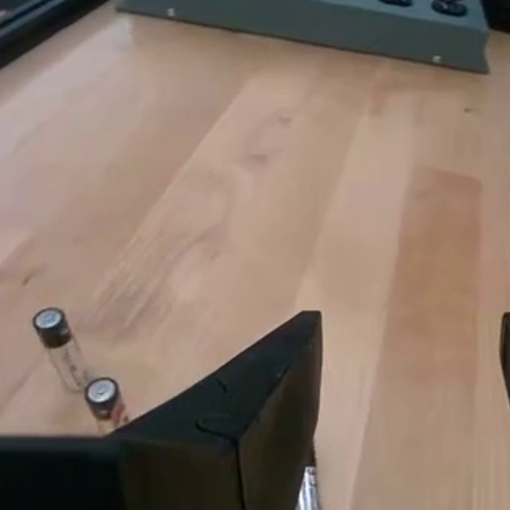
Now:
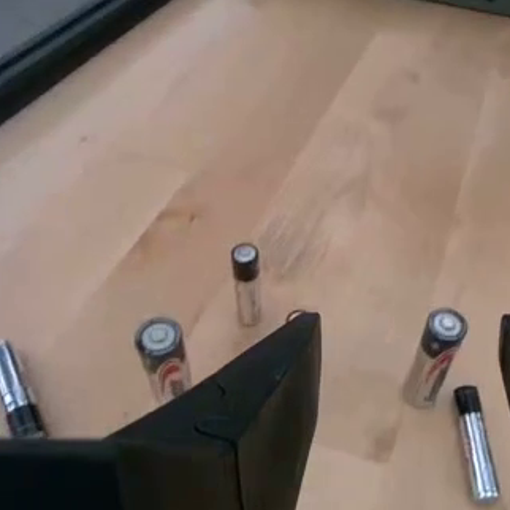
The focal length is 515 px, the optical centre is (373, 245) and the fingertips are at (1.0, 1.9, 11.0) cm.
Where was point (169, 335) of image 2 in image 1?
out of view
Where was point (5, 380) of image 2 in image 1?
out of view
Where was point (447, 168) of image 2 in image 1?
[309, 212]
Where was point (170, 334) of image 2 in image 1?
out of view
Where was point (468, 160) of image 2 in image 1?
[331, 202]
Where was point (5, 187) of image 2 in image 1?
out of view
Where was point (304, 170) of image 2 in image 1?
[157, 222]
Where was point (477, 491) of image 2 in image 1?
out of view
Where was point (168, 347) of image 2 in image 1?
out of view
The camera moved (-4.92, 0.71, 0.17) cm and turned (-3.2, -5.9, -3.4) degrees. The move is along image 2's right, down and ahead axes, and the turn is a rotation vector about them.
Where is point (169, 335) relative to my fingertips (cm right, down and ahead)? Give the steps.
Same point in image 1: out of view, so can't triangulate
Depth ≈ 16.1 cm
Right of the camera = (x − centre x) × depth / focal length = (169 − 373) × 16.1 / 515 = -6.4 cm
Down from the camera = (y − centre y) × depth / focal length = (335 − 245) × 16.1 / 515 = 2.8 cm
From the fingertips = (right, down, depth) − fingertips = (-6.4, 2.8, 16.1) − (1.0, 1.9, 11.0) = (-7.4, 0.9, 5.1) cm
Would the fingertips close on that exact spot? no
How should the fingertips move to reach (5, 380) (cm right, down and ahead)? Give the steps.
Same point in image 1: out of view, so can't triangulate
Depth ≈ 18.4 cm
Right of the camera ≈ -13.3 cm
Down from the camera ≈ 4.9 cm
From the fingertips = (right, down, depth) − fingertips = (-13.3, 4.9, 18.4) − (1.0, 1.9, 11.0) = (-14.3, 3.0, 7.4) cm
Would the fingertips close on that exact spot? no
